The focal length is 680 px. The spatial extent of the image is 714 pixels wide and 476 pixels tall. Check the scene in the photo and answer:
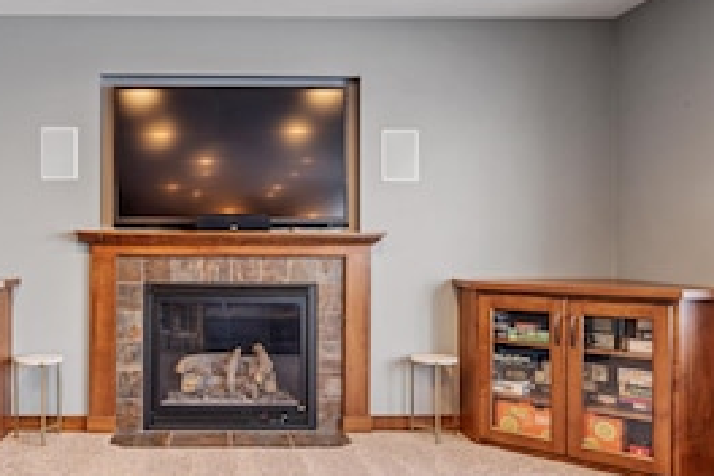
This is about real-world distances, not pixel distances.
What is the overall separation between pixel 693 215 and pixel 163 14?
3034 mm

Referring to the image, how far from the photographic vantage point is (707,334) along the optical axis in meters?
3.58

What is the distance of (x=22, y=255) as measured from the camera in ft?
12.3

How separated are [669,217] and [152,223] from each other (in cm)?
283

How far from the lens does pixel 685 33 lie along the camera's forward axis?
3916 mm

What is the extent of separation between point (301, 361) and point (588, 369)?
59.2 inches

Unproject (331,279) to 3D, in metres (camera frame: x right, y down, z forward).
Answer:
(-0.20, 0.24, 4.07)

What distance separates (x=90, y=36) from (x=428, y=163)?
2.17 m

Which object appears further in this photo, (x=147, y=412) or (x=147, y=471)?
(x=147, y=412)

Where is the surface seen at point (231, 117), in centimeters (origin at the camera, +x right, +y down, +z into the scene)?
(-79, -72, 399)

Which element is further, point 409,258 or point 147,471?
point 409,258

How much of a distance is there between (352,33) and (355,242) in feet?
4.10

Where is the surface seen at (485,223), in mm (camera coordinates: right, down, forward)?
(709, -94, 4364)

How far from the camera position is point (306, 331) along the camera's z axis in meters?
4.04

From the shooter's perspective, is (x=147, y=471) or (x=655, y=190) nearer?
(x=147, y=471)

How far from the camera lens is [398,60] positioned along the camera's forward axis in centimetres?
422

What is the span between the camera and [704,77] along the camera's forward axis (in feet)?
12.4

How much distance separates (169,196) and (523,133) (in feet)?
7.12

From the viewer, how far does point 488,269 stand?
14.3 ft

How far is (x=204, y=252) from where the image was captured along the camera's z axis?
3876 mm

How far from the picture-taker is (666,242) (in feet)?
13.3
